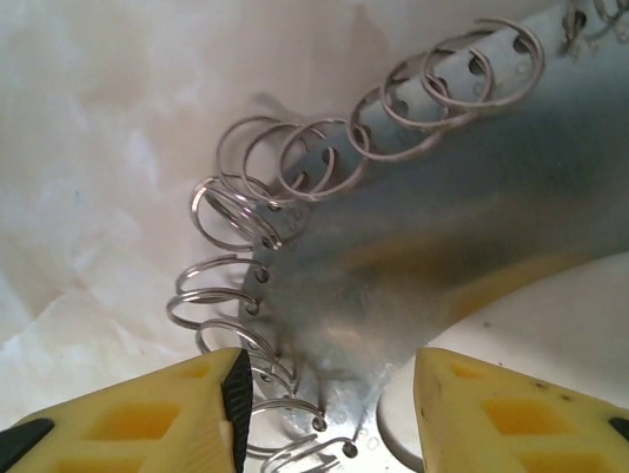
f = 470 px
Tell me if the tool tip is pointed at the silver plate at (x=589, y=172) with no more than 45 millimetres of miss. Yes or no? No.
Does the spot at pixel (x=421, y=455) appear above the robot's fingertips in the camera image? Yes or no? No.
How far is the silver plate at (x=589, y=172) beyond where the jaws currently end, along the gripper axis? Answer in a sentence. The forward distance from the fingertips along the approach axis to the silver plate at (x=589, y=172) is 17 millimetres.
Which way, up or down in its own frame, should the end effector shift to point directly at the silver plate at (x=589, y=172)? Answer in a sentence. In the end effector's frame, the vertical direction toward the silver plate at (x=589, y=172) is up.
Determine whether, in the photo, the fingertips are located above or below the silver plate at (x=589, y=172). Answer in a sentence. The fingertips appear below the silver plate at (x=589, y=172) in the photo.
